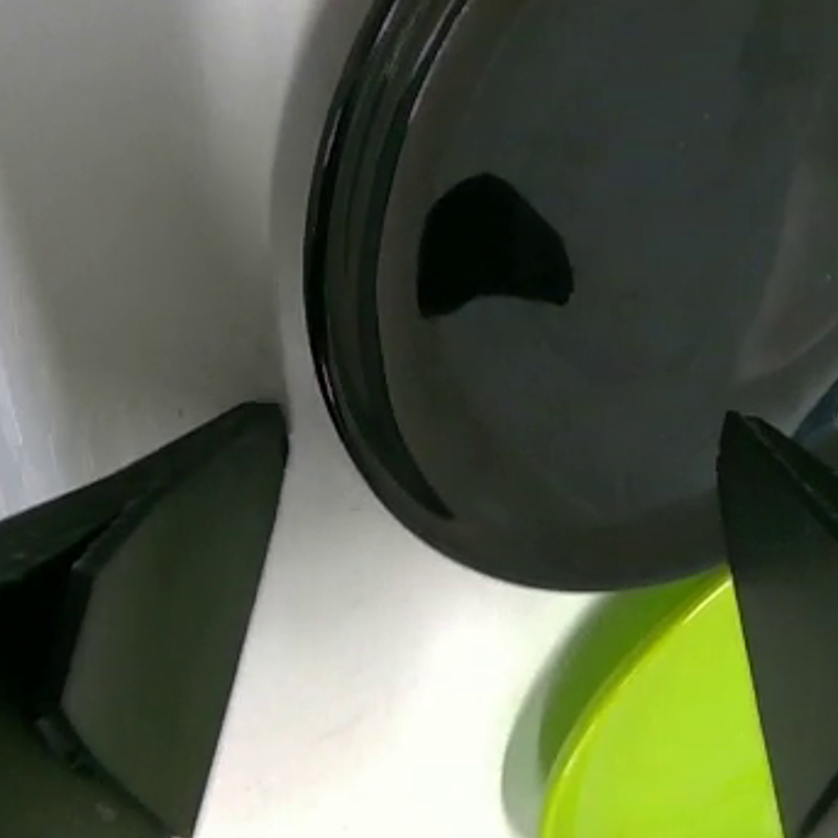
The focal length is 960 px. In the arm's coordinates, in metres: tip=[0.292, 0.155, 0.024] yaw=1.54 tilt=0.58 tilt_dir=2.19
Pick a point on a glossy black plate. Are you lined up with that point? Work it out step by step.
Glossy black plate: at (717, 120)
Where the gripper would land: (477, 412)
Gap right in the picture: about 0.043 m
Gap up in the picture: about 0.041 m
Picture right, in the arm's axes = (cos(yaw), sin(yaw)) = (cos(1.54), sin(1.54)) = (0.031, 1.000)
Picture up, in the arm's axes = (-sin(yaw), cos(yaw)) = (-1.000, 0.031)
Move = gap right * picture right + gap up * picture up = 0.043 * (0.031, 1.000) + 0.041 * (-1.000, 0.031) = (-0.040, 0.044) m
Target = tip + move = (0.292, 0.155) + (-0.040, 0.044) = (0.252, 0.199) m
Length of the move = sqrt((-0.040)^2 + 0.044^2) = 0.059 m
Lined up (within 0.02 m)? 0.059 >= 0.02, so no
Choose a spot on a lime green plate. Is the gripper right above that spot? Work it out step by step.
Lime green plate: at (658, 814)
Where the gripper would land: (477, 412)
Gap right in the picture: about 0.051 m
Gap up in the picture: about -0.152 m
Picture right, in the arm's axes = (cos(yaw), sin(yaw)) = (cos(1.54), sin(1.54)) = (0.031, 1.000)
Picture up, in the arm's axes = (-sin(yaw), cos(yaw)) = (-1.000, 0.031)
Move = gap right * picture right + gap up * picture up = 0.051 * (0.031, 1.000) + (-0.152) * (-1.000, 0.031) = (0.154, 0.046) m
Target = tip + move = (0.292, 0.155) + (0.154, 0.046) = (0.446, 0.201) m
Length of the move = sqrt(0.154^2 + 0.046^2) = 0.161 m
Lined up (within 0.02 m)? 0.161 >= 0.02, so no
